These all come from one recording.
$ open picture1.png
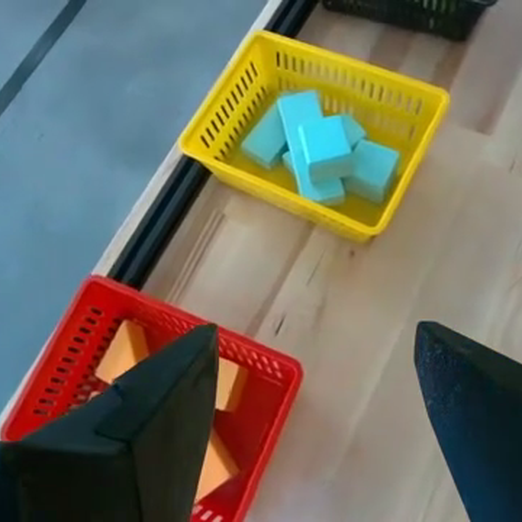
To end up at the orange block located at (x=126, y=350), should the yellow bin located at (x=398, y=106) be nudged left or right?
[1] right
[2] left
2
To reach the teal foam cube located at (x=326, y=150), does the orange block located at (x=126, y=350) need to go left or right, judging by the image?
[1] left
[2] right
2
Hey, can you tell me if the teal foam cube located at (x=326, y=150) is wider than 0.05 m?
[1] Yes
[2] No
2
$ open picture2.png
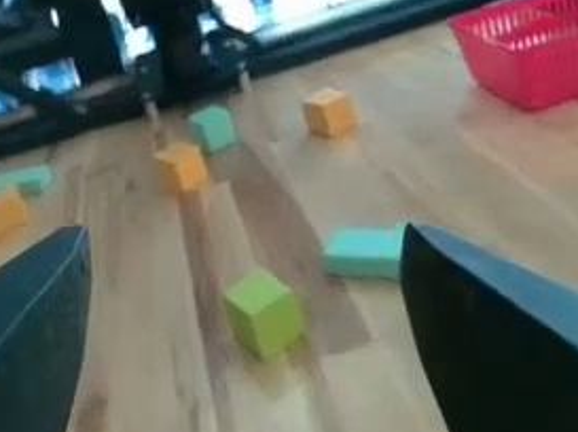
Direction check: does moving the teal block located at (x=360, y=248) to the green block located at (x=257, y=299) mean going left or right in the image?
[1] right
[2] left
2
